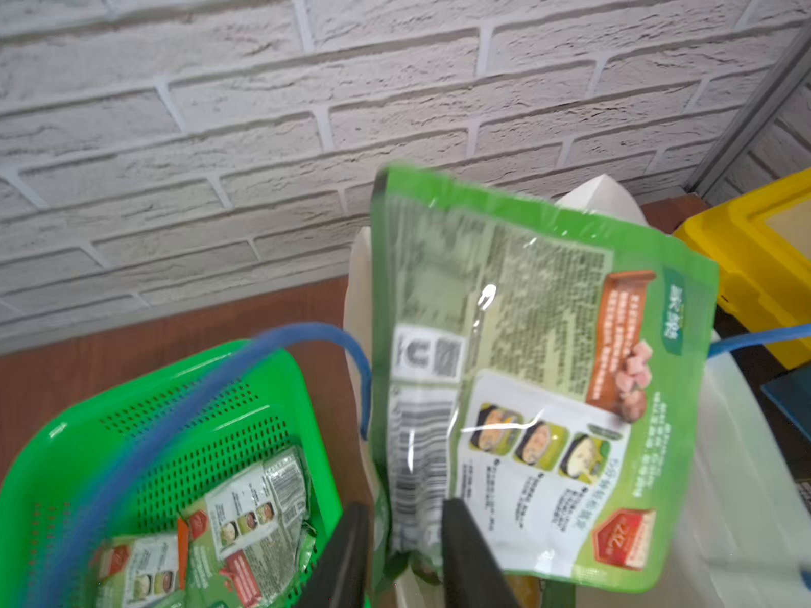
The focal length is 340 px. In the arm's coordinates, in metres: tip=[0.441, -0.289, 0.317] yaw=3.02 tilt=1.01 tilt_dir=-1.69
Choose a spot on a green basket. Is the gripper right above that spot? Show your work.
Green basket: at (259, 417)
Going straight down, the gripper lands at: (408, 510)
Error right in the image ~ -0.178 m
Error up in the image ~ 0.107 m
Image right, in the arm's axes = (cos(yaw), sin(yaw)) = (cos(3.02), sin(3.02)) = (-0.993, 0.121)
Image up, in the arm's axes = (-sin(yaw), cos(yaw)) = (-0.121, -0.993)
Move = error right * image right + error up * image up = -0.178 * (-0.993, 0.121) + 0.107 * (-0.121, -0.993) = (0.164, -0.128) m
Target = tip + move = (0.441, -0.289) + (0.164, -0.128) = (0.605, -0.417) m
Distance to move = sqrt(0.164**2 + (-0.128)**2) = 0.208 m
Lined up (within 0.02 m)? 0.208 >= 0.02, so no
